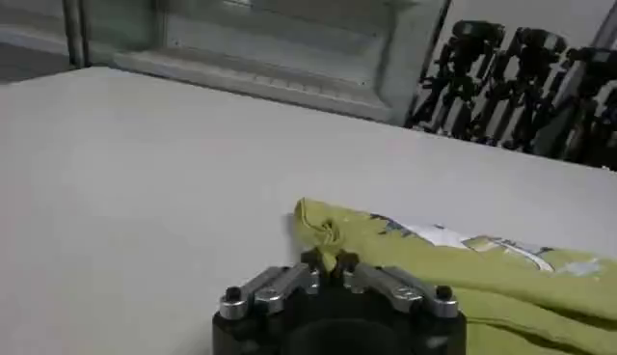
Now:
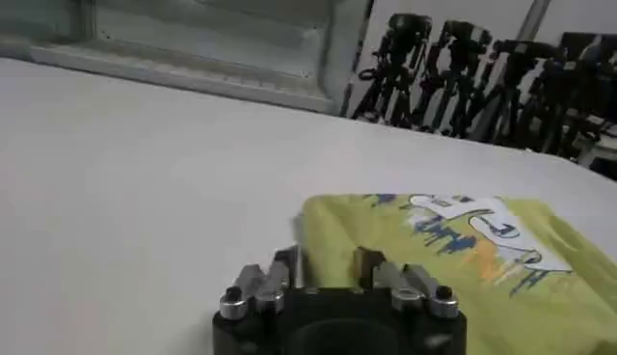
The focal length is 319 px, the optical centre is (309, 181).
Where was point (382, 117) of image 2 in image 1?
[441, 127]
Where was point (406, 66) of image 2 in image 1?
[471, 75]
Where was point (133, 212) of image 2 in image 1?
[265, 228]
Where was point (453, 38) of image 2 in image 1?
[524, 45]
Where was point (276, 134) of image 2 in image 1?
[363, 147]
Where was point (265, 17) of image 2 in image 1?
[325, 25]
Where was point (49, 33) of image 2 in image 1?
[129, 41]
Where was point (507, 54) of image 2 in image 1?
[583, 63]
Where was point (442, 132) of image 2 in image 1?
[504, 144]
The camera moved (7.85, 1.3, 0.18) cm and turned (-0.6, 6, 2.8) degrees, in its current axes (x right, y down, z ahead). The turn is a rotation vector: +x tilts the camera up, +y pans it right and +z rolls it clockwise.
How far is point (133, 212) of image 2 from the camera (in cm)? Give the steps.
In image 1: (265, 228)
Lens distortion: small
With the camera's turn undone = (265, 228) rotated by (0.6, -6, -2.8) degrees = (233, 228)
Disparity in x = 233 - 133 = 100 px
Pixels from centre = 233 - 309 = -76 px
Depth = (focal length × move right - pixels from centre × move ahead) / disparity = (319 × 7.85 - (-76) × 0.18) / 100 = (2504.15 - (-13.68)) / 100 = 2517.83 / 100 = 25.2 cm
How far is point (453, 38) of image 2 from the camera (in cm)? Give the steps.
In image 1: (524, 45)
Lens distortion: small
With the camera's turn undone = (524, 45) rotated by (0.6, -6, -2.8) degrees = (473, 40)
Disparity in x = 473 - 453 = 20 px
Pixels from centre = 473 - 309 = 164 px
Depth = (focal length × move right - pixels from centre × move ahead) / disparity = (319 × 7.85 - 164 × 0.18) / 20 = (2504.15 - 29.52) / 20 = 2474.63 / 20 = 123.7 cm
